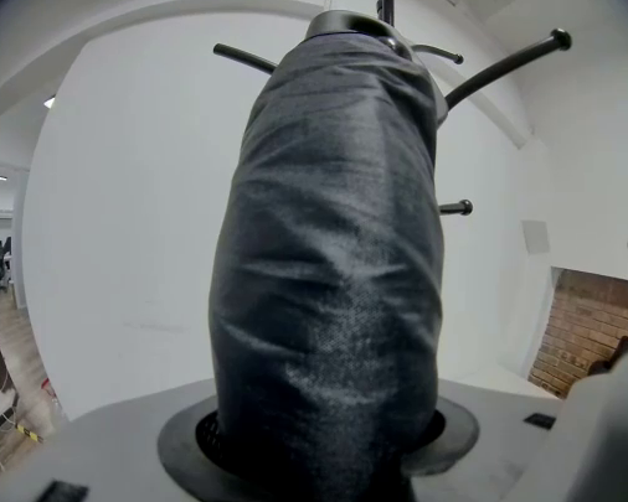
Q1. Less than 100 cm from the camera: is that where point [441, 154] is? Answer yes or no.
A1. yes

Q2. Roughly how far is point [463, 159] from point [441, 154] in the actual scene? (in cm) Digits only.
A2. 15.4

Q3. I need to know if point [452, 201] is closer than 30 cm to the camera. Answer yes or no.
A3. no

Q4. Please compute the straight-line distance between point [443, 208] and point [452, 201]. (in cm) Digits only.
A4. 58.2

